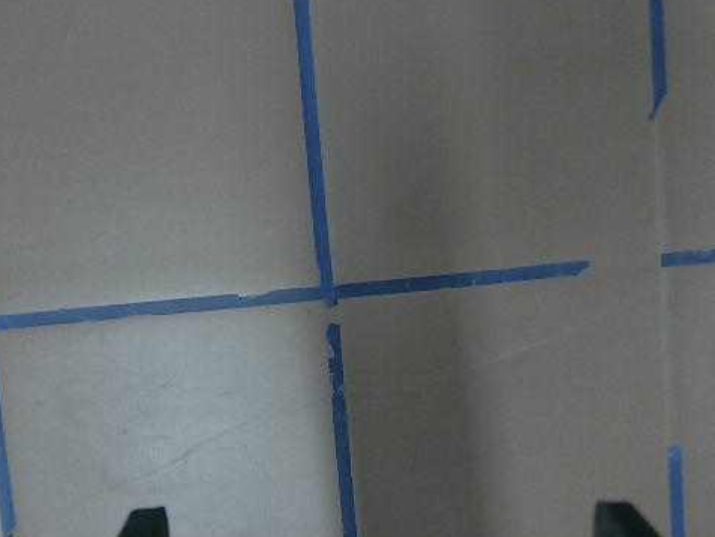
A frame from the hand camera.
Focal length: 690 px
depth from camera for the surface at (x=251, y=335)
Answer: about 19.2 inches
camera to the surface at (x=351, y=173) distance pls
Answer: about 19.0 inches
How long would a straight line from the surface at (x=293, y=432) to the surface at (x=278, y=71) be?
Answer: about 10.0 inches
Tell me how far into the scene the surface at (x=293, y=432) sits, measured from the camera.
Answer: about 19.5 inches
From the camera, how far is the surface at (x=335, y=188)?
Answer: about 19.0 inches
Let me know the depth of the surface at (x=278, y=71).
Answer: about 18.7 inches
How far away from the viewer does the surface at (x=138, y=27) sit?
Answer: about 18.3 inches
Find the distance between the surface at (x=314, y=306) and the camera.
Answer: about 19.3 inches
